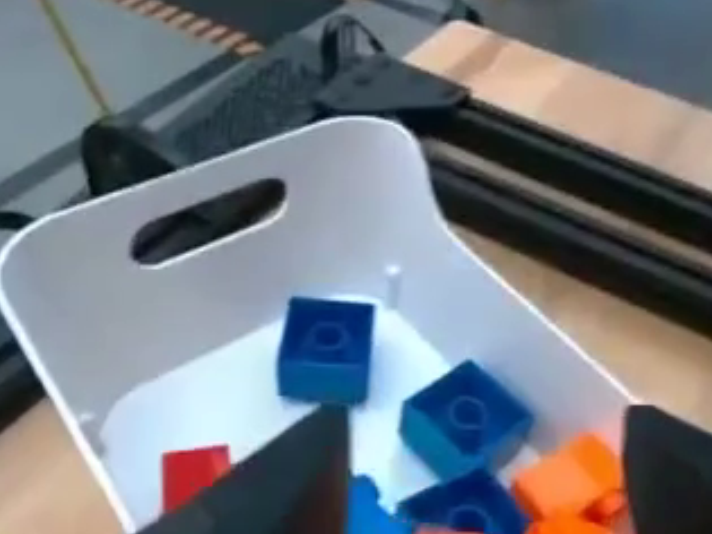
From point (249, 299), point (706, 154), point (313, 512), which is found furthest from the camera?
point (706, 154)

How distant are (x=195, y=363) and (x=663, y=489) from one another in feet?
0.723

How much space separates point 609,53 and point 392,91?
184.3cm

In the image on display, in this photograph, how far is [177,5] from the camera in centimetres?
211.1

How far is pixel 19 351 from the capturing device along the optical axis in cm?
26.8

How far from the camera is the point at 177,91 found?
180.2 cm

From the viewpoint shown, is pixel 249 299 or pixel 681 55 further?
pixel 681 55

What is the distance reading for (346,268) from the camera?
0.952ft

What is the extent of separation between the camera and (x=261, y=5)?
2124 millimetres

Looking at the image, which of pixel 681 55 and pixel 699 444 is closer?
pixel 699 444

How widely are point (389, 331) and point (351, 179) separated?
6.2 centimetres

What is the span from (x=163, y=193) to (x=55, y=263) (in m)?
0.039

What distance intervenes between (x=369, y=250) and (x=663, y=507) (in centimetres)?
20.7

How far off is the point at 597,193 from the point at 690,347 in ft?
0.288

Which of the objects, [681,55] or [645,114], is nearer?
[645,114]

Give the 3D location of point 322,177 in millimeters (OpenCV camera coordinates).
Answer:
(-11, -32, 268)

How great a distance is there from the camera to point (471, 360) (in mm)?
263

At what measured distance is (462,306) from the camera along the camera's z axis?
0.872 ft

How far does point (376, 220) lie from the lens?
0.913 ft

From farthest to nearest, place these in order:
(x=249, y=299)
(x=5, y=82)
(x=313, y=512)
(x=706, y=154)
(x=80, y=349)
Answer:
(x=5, y=82) > (x=706, y=154) > (x=249, y=299) > (x=80, y=349) > (x=313, y=512)

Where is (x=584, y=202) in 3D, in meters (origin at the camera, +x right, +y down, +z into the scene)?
(0.112, -0.031, 0.353)

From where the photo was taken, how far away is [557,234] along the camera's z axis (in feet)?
1.062

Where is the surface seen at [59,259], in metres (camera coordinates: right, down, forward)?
(-0.090, -0.002, 0.232)
